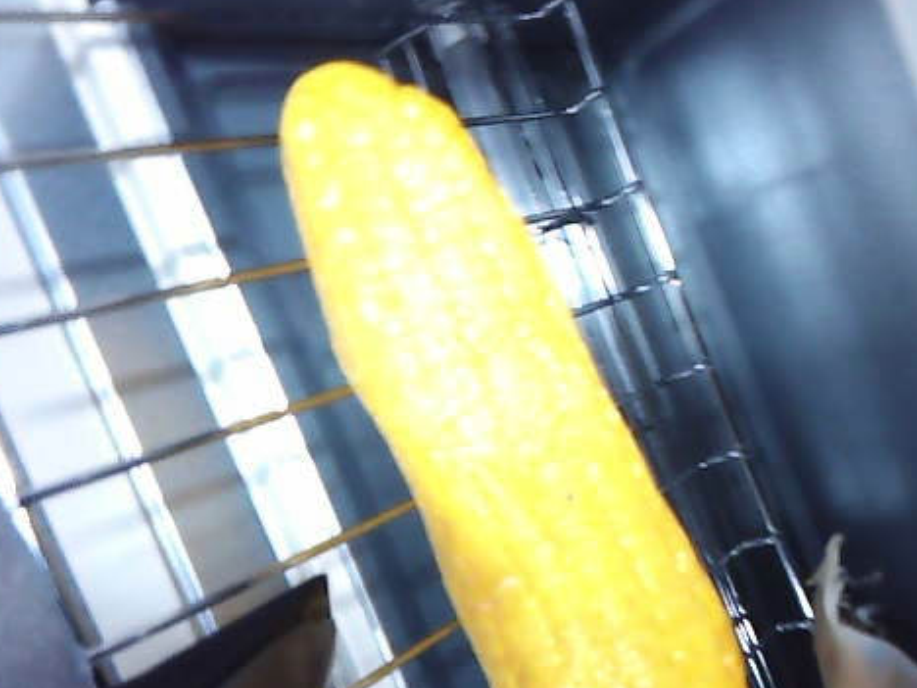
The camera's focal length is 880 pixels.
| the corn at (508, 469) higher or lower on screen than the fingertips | higher |
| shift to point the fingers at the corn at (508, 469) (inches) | left: 0.4, up: 0.7 |
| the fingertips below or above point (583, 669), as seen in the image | above |
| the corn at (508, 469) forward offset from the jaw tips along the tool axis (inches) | 0.4 |
